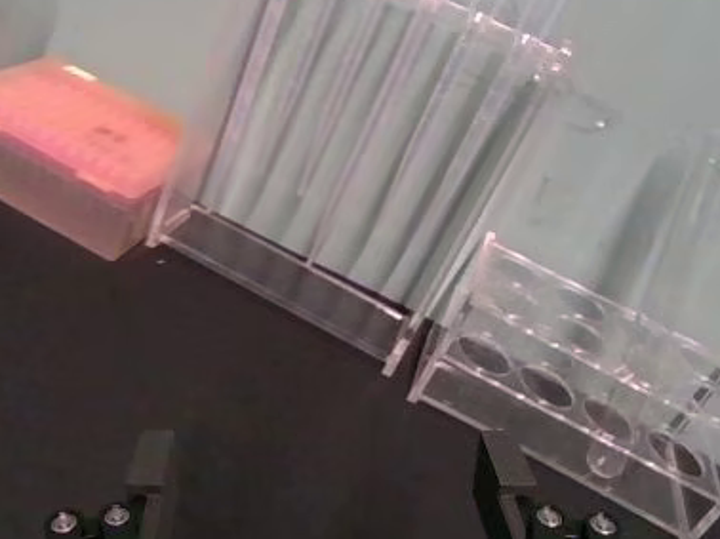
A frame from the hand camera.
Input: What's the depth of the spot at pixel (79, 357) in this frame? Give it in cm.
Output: Around 32.4 cm.
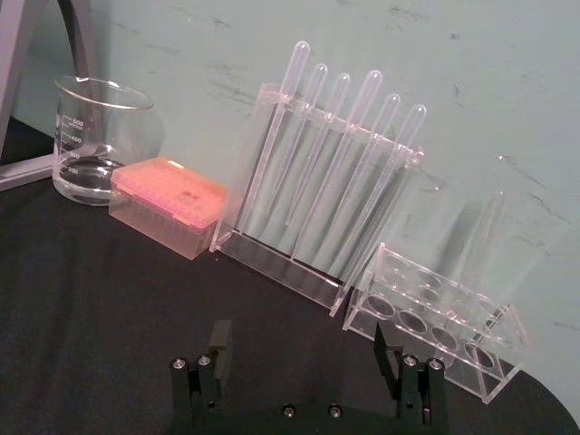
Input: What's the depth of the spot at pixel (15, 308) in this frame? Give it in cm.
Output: Around 25.5 cm.
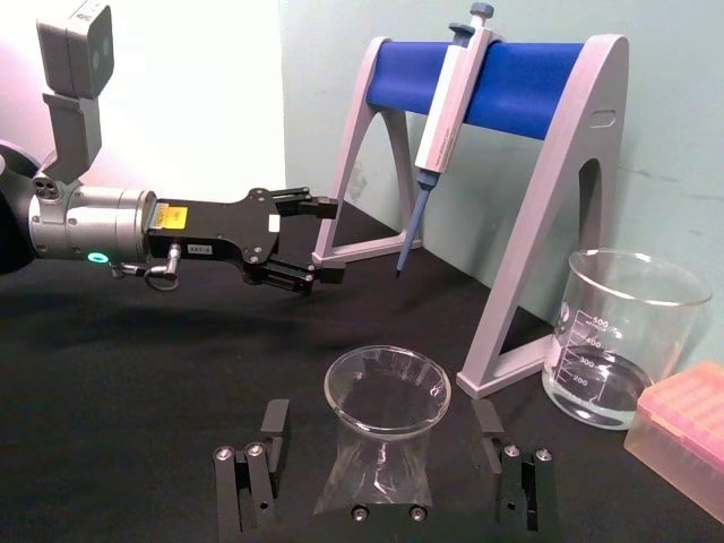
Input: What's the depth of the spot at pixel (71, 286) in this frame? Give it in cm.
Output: Around 50.7 cm.
